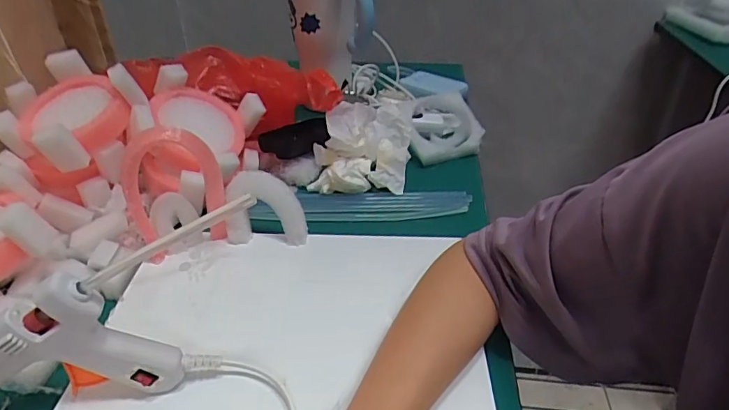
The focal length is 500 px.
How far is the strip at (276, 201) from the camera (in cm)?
47.5
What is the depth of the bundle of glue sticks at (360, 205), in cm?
54.1
